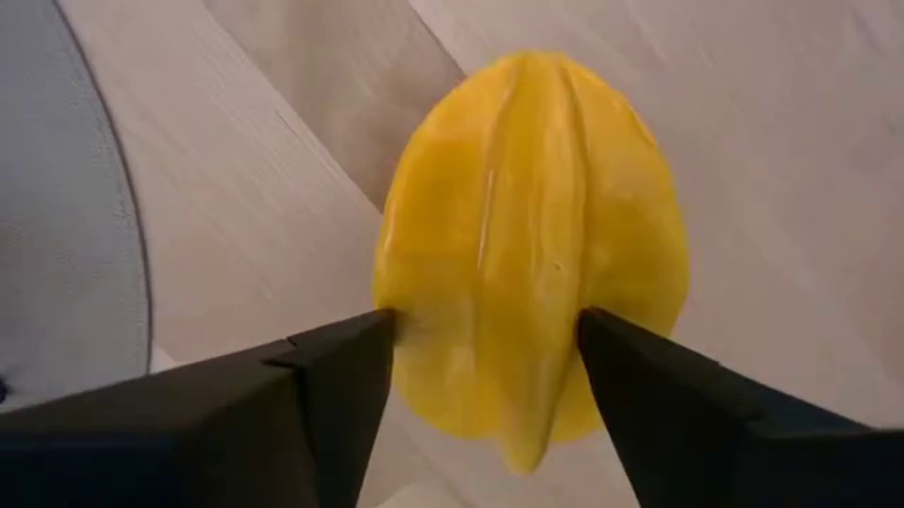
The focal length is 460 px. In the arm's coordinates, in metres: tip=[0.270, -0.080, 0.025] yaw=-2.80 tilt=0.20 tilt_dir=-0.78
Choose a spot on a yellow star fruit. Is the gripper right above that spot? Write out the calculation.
Yellow star fruit: pixel (530, 254)
Going straight down, the gripper lands at: (494, 334)
Offset right in the picture ≈ 0.007 m
Offset up in the picture ≈ 0.021 m
Picture right, in the arm's axes = (cos(yaw), sin(yaw)) = (cos(-2.80), sin(-2.80)) = (-0.942, -0.335)
Picture up, in the arm's axes = (-sin(yaw), cos(yaw)) = (0.335, -0.942)
Move = offset right × picture right + offset up × picture up = 0.007 × (-0.942, -0.335) + 0.021 × (0.335, -0.942) = (0.000, -0.022) m
New position = tip + move = (0.270, -0.080) + (0.000, -0.022) = (0.270, -0.102) m
Length of the move = √(0.000² + (-0.022)²) = 0.022 m
Lined up (within 0.02 m)? 0.022 ≥ 0.02, so no
